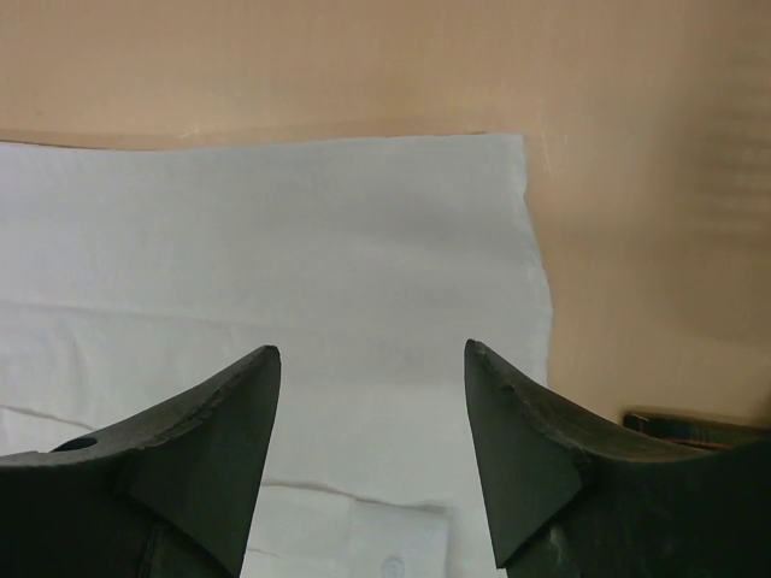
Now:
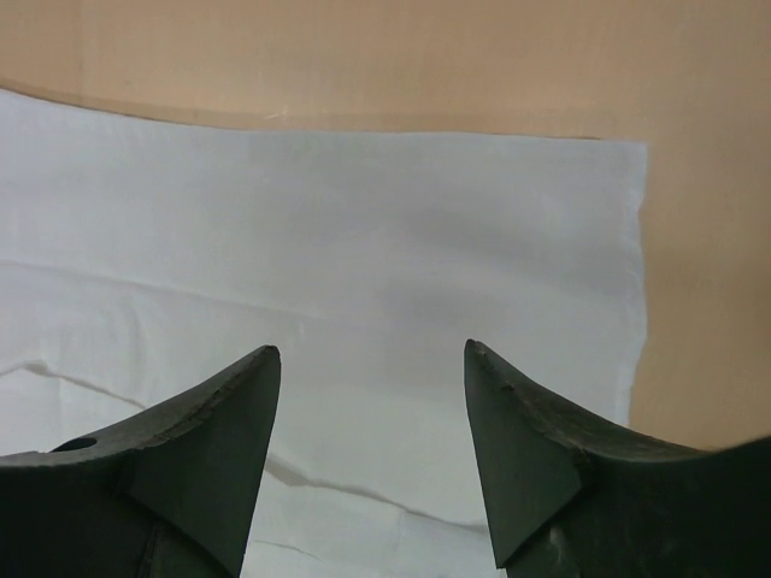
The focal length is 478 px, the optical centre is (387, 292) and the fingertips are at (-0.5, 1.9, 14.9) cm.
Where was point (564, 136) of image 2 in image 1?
[453, 132]
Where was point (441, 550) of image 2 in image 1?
[392, 533]
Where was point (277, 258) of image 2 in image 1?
[209, 269]
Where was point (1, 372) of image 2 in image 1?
out of view
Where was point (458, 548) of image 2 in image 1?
[406, 528]
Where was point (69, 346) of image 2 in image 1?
[9, 376]
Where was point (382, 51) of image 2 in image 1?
[283, 67]
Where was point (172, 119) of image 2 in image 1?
[87, 146]
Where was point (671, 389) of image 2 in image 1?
[582, 357]
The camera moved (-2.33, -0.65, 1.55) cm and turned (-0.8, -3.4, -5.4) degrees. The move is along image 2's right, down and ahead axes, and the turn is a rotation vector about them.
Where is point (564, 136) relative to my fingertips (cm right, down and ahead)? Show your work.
Same point in image 1: (453, 132)
Lens distortion: small
Without the rotation = (453, 132) rotated by (0.8, 3.4, 5.4) degrees = (498, 131)
Parallax in x = 498 - 564 = -66 px
Pixels from centre = 498 - 387 = 111 px
Depth = (focal length × move right - pixels from centre × move ahead) / parallax = (478 × (-2.33) - 111 × 1.55) / (-66) = (-1113.74 - 172.05) / (-66) = -1285.79 / (-66) = 19.5 cm
Right of the camera = (x - centre x) × depth / focal length = (564 - 387) × 19.5 / 478 = 7.2 cm
Down from the camera = (y - centre y) × depth / focal length = (136 - 292) × 19.5 / 478 = -6.4 cm
From the fingertips = (right, down, depth) - fingertips = (7.2, -6.4, 19.5) - (-0.5, 1.9, 14.9) = (7.7, -8.3, 4.6) cm
Between the fingers? no
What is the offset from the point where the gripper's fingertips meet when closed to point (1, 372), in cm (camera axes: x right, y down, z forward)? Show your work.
Same point in image 1: out of view, so can't triangulate
Depth ≈ 27.7 cm
Right of the camera ≈ -22.7 cm
Down from the camera ≈ 4.7 cm
From the fingertips = (right, down, depth) - fingertips = (-22.7, 4.7, 27.7) - (-0.5, 1.9, 14.9) = (-22.2, 2.8, 12.8) cm
Between the fingers? no
